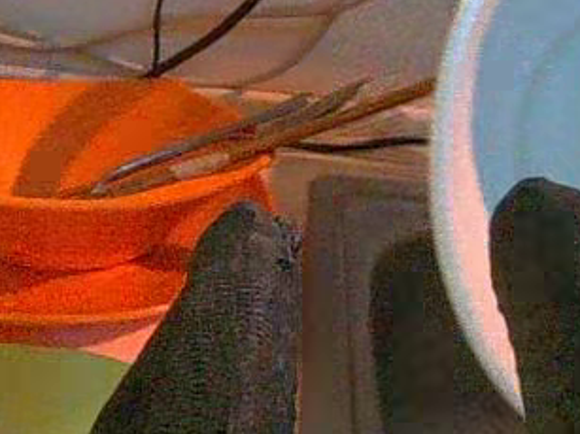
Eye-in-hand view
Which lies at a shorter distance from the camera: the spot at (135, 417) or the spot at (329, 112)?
The spot at (135, 417).

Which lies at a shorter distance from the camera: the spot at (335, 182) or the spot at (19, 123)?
The spot at (19, 123).

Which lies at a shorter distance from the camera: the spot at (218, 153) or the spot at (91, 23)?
The spot at (218, 153).

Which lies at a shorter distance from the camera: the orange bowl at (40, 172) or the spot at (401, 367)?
The spot at (401, 367).

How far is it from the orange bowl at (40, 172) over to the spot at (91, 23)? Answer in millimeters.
152 mm.

